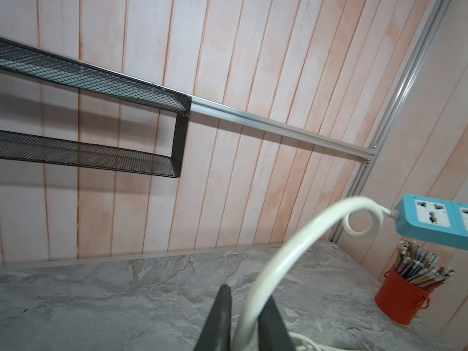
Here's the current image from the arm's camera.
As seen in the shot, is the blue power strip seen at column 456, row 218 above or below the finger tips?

In the shot, the blue power strip seen at column 456, row 218 is above the finger tips.

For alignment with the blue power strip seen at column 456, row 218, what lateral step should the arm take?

Looks like 27.1 cm right.

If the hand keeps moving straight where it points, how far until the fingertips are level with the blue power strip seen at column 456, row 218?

Looks like 14.1 cm.

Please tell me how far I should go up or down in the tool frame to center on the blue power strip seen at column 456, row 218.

You'd move 6.7 cm down.

